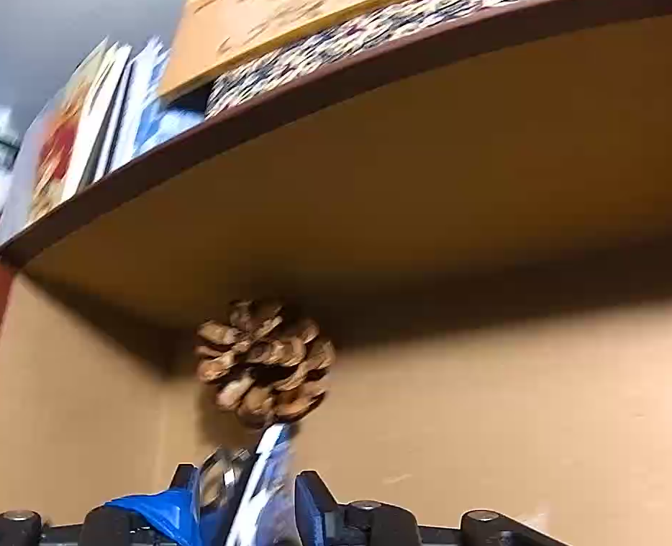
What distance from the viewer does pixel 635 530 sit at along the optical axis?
13.4 centimetres

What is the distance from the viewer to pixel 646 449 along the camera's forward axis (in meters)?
0.14

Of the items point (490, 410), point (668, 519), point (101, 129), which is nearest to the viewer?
point (668, 519)

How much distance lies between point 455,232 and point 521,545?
117 millimetres

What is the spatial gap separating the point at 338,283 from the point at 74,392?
0.396 ft

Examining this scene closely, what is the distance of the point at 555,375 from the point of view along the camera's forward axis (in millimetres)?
171

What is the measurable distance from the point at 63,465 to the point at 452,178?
184mm

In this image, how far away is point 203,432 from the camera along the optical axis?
0.23 meters

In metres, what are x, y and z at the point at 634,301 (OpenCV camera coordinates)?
(0.105, 0.006, 0.167)

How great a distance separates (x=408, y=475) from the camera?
18.0 centimetres

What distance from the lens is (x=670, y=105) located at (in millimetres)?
120

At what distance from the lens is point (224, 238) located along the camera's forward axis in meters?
0.18

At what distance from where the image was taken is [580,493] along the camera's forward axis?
0.15 meters

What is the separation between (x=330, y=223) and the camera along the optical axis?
17.6cm

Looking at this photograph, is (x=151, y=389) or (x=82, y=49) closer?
(x=151, y=389)

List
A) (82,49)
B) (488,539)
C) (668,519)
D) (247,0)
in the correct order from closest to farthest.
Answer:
(488,539) → (668,519) → (247,0) → (82,49)

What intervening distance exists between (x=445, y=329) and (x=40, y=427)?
0.539 ft

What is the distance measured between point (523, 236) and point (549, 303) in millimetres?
26

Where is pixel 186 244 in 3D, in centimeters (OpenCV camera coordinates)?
(-5.3, -1.1, 18.7)

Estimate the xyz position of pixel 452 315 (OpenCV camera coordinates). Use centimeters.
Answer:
(4.4, 1.5, 19.9)

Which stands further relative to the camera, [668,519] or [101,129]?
[101,129]

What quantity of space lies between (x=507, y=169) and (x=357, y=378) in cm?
10.1

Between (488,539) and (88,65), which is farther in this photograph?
(88,65)
